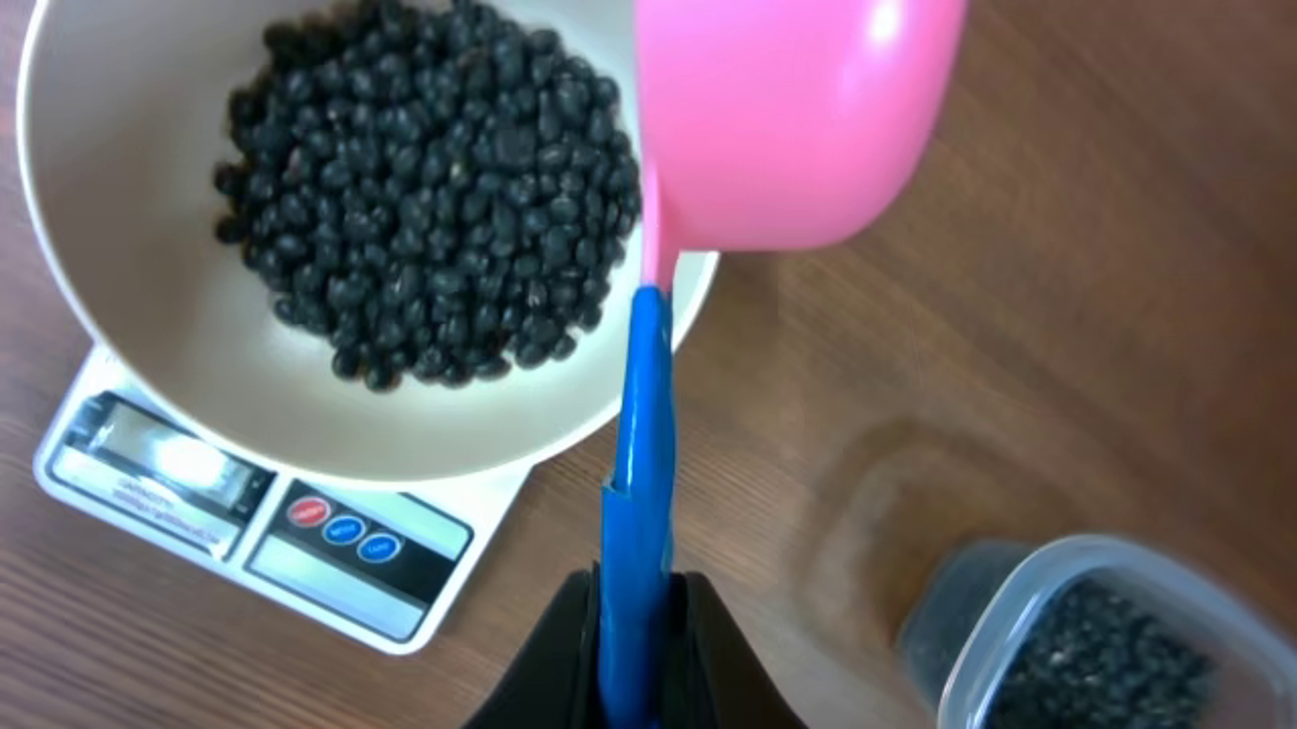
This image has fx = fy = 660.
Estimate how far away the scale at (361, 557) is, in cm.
23.0
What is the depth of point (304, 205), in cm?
20.1
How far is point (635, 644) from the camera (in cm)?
7.1
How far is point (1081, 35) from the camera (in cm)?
30.8
